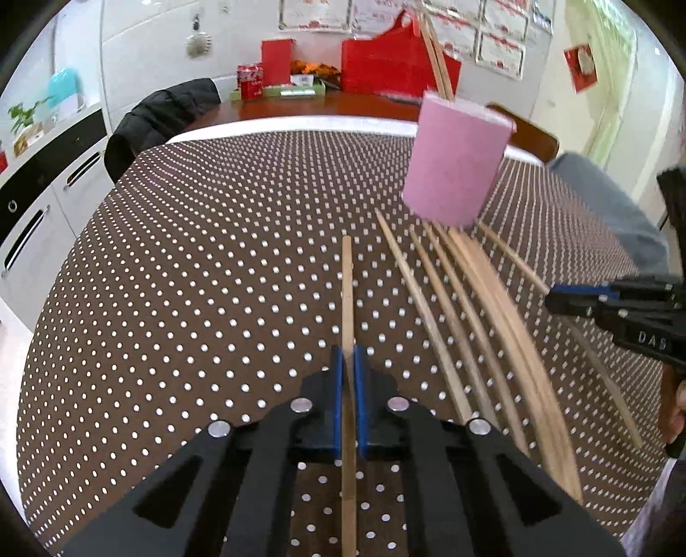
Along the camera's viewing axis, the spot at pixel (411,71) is 64.3 centimeters out.
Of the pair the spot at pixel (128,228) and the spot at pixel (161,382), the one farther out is the spot at pixel (128,228).
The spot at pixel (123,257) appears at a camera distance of 16.1 centimeters.
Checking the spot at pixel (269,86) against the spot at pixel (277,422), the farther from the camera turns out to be the spot at pixel (269,86).
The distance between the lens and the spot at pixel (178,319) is 13.7 centimeters.
